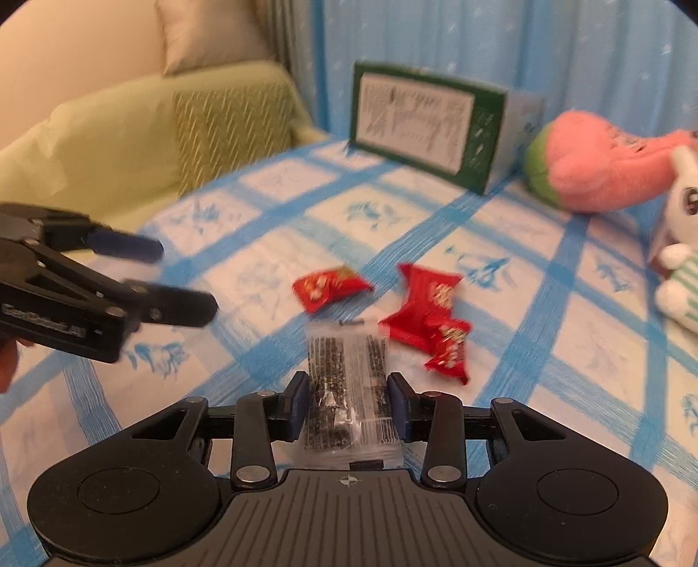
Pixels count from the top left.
1. distance from camera to the larger red packet, in metres? Digits only. Write none for anything that's not in the picture.
0.193
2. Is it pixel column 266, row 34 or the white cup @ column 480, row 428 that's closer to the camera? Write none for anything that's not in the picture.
none
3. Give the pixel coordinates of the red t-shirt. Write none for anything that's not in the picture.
none
4. Of pixel column 406, row 237 and pixel column 518, row 181, which sits deeper in the scene?
pixel column 518, row 181
5. Tell me how far into the scene pixel column 376, row 362 sits, measured from the camera. Report lengths in metres. Digits only.
0.148
6. Can the camera see the green box right now? Return a boolean.
true
7. Find the tablecloth and give the pixel. Write none for anything that's not in the picture.
column 545, row 358
8. does the small red candy wrapper @ column 330, row 286 sit further than 0.09 m away from the lens
Return a boolean. Write none for anything that's not in the picture.
true
